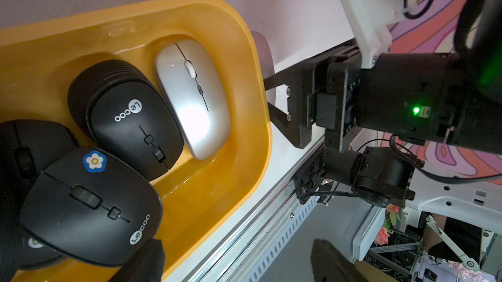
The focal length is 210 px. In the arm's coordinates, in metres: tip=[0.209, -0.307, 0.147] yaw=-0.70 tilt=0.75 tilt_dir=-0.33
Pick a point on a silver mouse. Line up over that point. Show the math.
Silver mouse: pixel (186, 72)
Spot straight below the gripper: (151, 175)
Error right in the picture ≈ 0.037 m
Error up in the picture ≈ 0.079 m
Picture right, in the arm's axes = (cos(yaw), sin(yaw)) = (cos(-0.70), sin(-0.70)) = (0.765, -0.644)
Picture up, in the arm's axes = (-sin(yaw), cos(yaw)) = (0.644, 0.765)
Move = error right × picture right + error up × picture up = 0.037 × (0.765, -0.644) + 0.079 × (0.644, 0.765) = (0.079, 0.037) m
Target = tip + move = (0.209, -0.307) + (0.079, 0.037) = (0.288, -0.270) m
Length of the move = √(0.079² + 0.037²) = 0.087 m
Lined up before the move (within 0.02 m)? 0.087 ≥ 0.02, so no
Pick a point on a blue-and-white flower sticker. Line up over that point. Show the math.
Blue-and-white flower sticker: pixel (95, 161)
Spot straight below the gripper: (151, 175)
Error right in the picture ≈ -0.040 m
Error up in the picture ≈ 0.025 m
Picture right, in the arm's axes = (cos(yaw), sin(yaw)) = (cos(-0.70), sin(-0.70)) = (0.765, -0.644)
Picture up, in the arm's axes = (-sin(yaw), cos(yaw)) = (0.644, 0.765)
Move = error right × picture right + error up × picture up = -0.040 × (0.765, -0.644) + 0.025 × (0.644, 0.765) = (-0.015, 0.045) m
Target = tip + move = (0.209, -0.307) + (-0.015, 0.045) = (0.194, -0.262) m
Length of the move = √((-0.015)² + 0.045²) = 0.047 m
Lined up before the move (within 0.02 m)? 0.047 ≥ 0.02, so no
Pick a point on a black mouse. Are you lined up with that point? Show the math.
Black mouse: pixel (91, 211)
Spot straight below the gripper: (151, 175)
Error right in the picture ≈ -0.046 m
Error up in the picture ≈ -0.001 m
Picture right, in the arm's axes = (cos(yaw), sin(yaw)) = (cos(-0.70), sin(-0.70)) = (0.765, -0.644)
Picture up, in the arm's axes = (-sin(yaw), cos(yaw)) = (0.644, 0.765)
Move = error right × picture right + error up × picture up = -0.046 × (0.765, -0.644) + (-0.001) × (0.644, 0.765) = (-0.036, 0.029) m
Target = tip + move = (0.209, -0.307) + (-0.036, 0.029) = (0.173, -0.278) m
Length of the move = √((-0.036)² + 0.029²) = 0.046 m
Lined up (within 0.02 m)? 0.046 ≥ 0.02, so no
